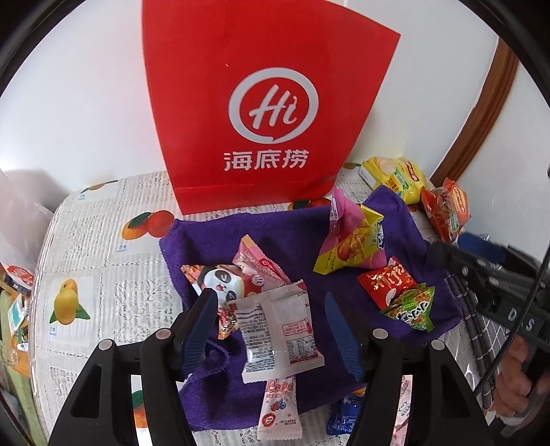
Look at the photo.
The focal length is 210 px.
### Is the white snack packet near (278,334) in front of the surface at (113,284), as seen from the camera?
yes

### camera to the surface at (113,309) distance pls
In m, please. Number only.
0.184

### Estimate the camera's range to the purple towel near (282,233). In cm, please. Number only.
25.7

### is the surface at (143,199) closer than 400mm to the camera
yes

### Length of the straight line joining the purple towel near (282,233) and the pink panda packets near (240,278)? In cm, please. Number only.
10.1

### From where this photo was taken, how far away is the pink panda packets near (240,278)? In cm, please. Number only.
17.2

